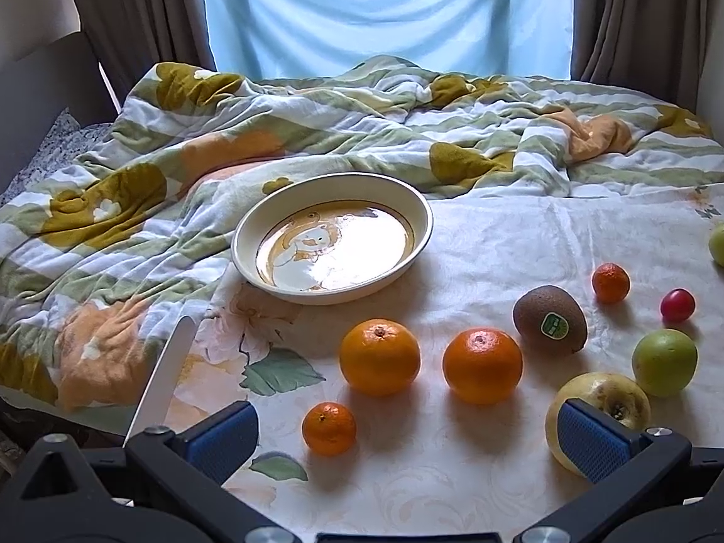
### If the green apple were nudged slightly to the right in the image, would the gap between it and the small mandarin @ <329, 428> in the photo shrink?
No

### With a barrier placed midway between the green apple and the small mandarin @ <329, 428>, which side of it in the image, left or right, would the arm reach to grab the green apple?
Right

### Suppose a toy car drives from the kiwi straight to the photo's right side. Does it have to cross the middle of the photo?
No

